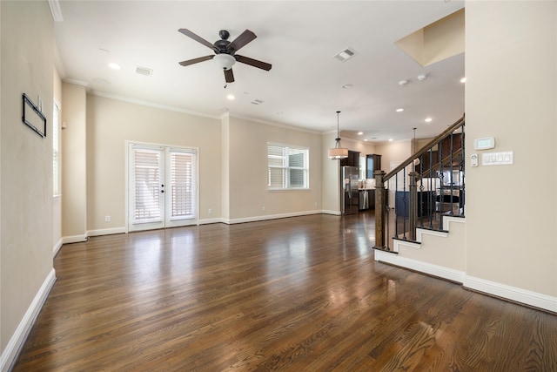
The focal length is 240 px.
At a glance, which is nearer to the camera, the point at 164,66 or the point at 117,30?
the point at 117,30

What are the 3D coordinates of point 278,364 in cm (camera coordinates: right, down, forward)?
(0, 109, 145)

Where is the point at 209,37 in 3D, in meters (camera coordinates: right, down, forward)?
(-0.89, -1.92, 3.05)

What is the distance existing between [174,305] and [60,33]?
11.7ft

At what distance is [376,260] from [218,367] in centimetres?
258

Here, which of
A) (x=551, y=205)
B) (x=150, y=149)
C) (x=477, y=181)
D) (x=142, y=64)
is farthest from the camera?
(x=150, y=149)

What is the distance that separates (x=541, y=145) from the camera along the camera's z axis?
6.74 ft

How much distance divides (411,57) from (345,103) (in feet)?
6.70

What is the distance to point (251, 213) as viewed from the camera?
22.6ft

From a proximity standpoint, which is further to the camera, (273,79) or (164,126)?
(164,126)

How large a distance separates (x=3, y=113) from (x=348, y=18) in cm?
314

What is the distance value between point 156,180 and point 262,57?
3864 mm

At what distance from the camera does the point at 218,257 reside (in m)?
3.59

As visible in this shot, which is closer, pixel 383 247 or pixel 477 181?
pixel 477 181

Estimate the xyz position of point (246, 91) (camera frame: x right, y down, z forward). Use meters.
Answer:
(-0.65, -1.93, 4.86)

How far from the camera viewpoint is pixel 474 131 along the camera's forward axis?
2418mm

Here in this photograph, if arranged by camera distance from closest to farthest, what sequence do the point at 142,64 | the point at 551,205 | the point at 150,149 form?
the point at 551,205, the point at 142,64, the point at 150,149

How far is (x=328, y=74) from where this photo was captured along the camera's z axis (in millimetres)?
4051

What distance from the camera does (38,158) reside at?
7.06 ft

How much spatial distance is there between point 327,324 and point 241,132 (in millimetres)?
5640

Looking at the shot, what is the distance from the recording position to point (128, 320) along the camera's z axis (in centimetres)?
194

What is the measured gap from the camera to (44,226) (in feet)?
7.71

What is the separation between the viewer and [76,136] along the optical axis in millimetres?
4398
